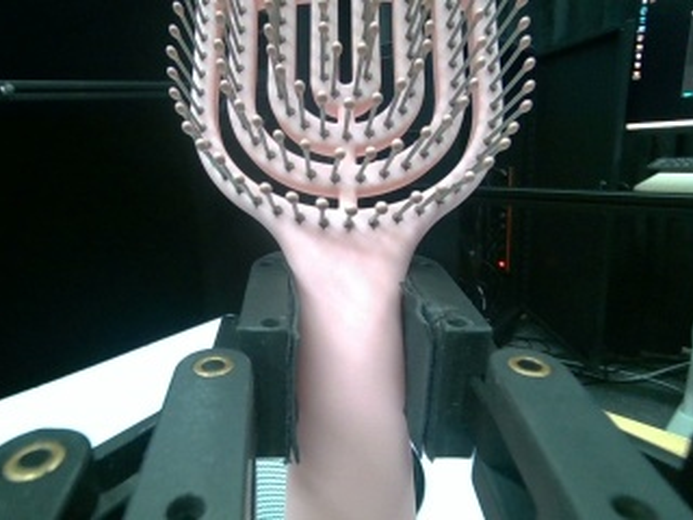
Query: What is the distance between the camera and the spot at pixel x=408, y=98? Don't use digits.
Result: Nine centimetres
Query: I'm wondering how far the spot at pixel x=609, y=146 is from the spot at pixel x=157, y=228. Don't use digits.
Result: One hundred twenty-three centimetres
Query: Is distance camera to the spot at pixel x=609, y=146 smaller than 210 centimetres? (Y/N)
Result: Y
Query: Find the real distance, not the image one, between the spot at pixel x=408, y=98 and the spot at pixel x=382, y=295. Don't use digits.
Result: Four centimetres
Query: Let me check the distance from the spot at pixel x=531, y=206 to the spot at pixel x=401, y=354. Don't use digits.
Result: One hundred four centimetres
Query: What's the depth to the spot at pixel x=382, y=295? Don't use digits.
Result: Nine centimetres
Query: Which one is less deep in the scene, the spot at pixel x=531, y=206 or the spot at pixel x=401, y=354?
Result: The spot at pixel x=401, y=354
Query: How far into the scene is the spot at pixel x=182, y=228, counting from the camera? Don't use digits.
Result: One hundred twelve centimetres
